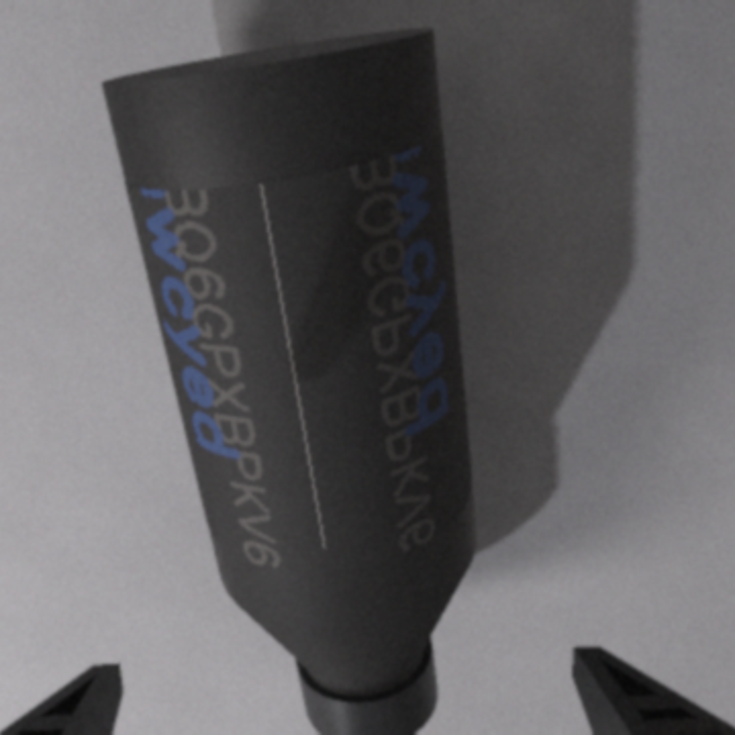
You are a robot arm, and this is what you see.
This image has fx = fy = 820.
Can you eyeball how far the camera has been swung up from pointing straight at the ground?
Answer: 24 degrees
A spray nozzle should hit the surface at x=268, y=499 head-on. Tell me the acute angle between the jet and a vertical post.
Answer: 21 degrees
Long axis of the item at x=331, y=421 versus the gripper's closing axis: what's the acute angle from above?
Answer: 84 degrees
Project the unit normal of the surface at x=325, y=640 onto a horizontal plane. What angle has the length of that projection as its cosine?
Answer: 63 degrees
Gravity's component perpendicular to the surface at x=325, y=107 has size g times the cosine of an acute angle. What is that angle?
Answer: 21 degrees
